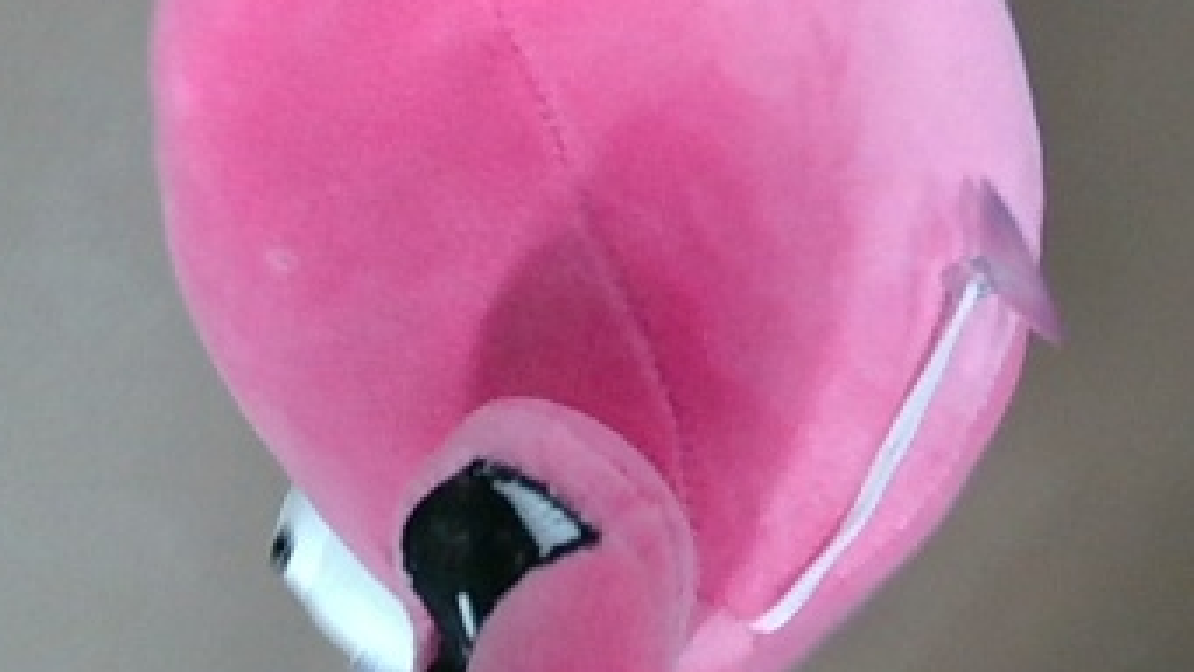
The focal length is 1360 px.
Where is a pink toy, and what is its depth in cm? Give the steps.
Position in the image: (604, 166)
Edge pixels: (277, 457), (1024, 74)
Apparent size = sqrt((1024 - 277)**2 + (457 - 74)**2) = 839 px
Physical size ~ 12.2 cm
Distance = focal length * physical size / apparent size = 1360 * 12.2 / 839 = 19.8 cm
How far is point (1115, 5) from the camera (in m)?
0.568
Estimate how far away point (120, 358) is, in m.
0.632
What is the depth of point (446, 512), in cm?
15.2
